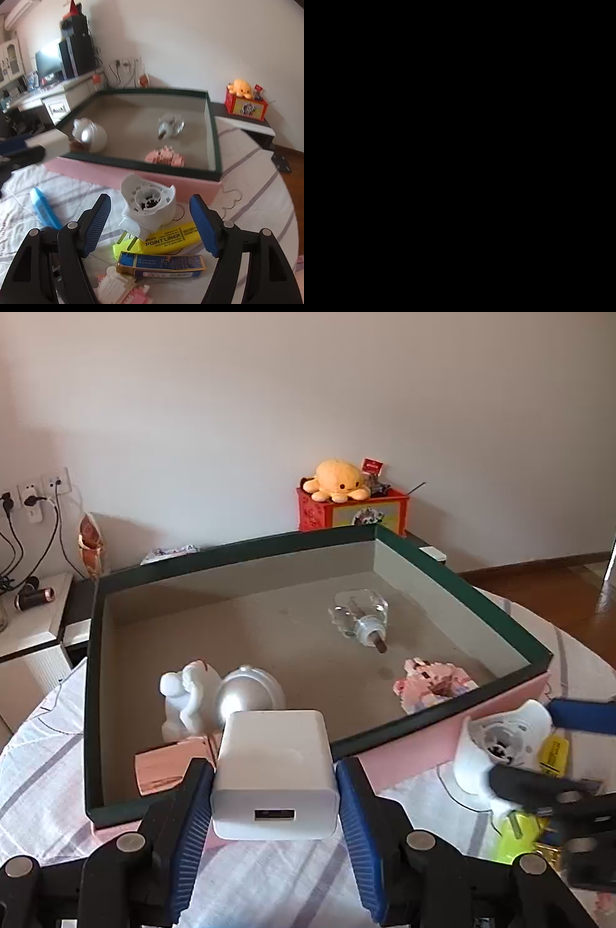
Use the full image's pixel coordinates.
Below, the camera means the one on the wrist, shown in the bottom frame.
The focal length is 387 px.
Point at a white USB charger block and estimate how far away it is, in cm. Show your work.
Position in the image: (274, 764)
Edges: (216, 775), (335, 775)
Size in the image = 335 - 216 = 119 px
Physical size ≈ 3.4 cm
Depth = focal length * physical size / size in the image = 387 * 3.4 / 119 = 11.1 cm
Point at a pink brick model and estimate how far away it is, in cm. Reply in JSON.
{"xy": [434, 683], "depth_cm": 23.7}
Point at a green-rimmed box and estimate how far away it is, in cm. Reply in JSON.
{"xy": [462, 586], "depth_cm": 27.7}
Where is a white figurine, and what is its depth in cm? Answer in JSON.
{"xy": [187, 702], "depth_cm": 21.6}
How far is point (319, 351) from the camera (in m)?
0.954
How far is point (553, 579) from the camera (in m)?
1.913
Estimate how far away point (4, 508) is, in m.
0.927
